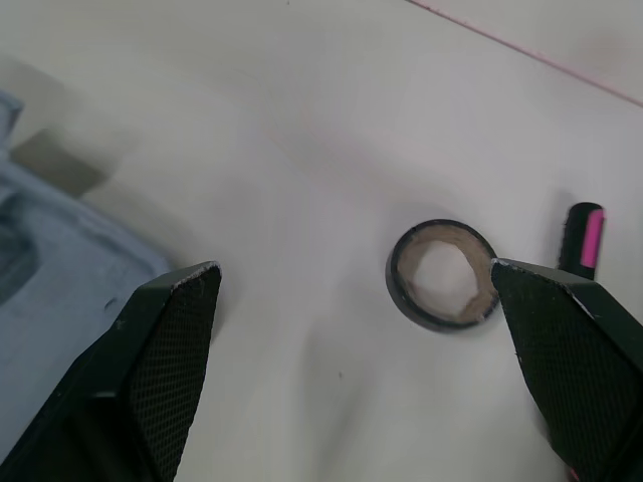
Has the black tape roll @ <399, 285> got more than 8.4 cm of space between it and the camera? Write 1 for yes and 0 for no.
1
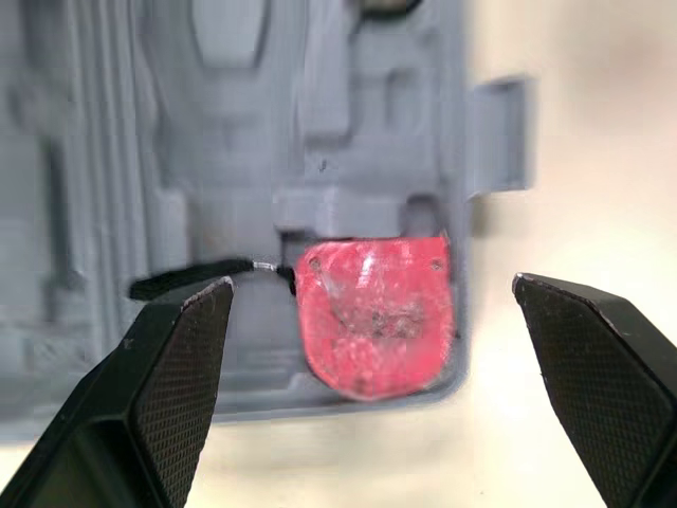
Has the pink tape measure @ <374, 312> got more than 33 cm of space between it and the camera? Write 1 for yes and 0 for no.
0
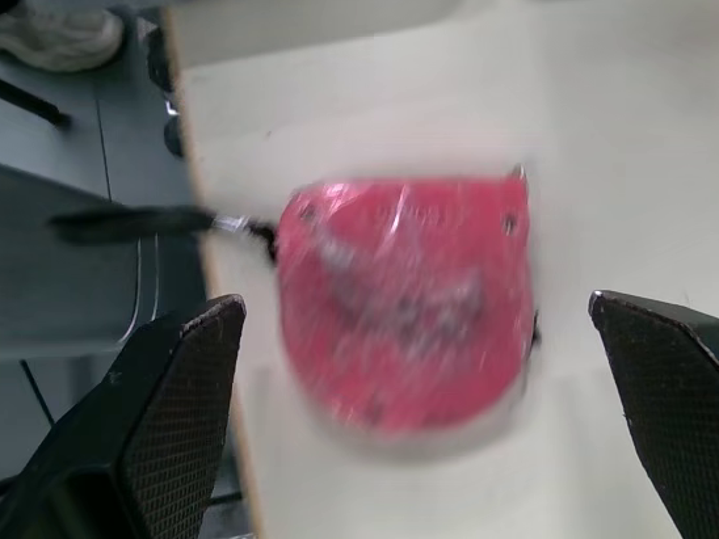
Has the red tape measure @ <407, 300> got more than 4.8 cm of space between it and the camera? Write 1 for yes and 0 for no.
1
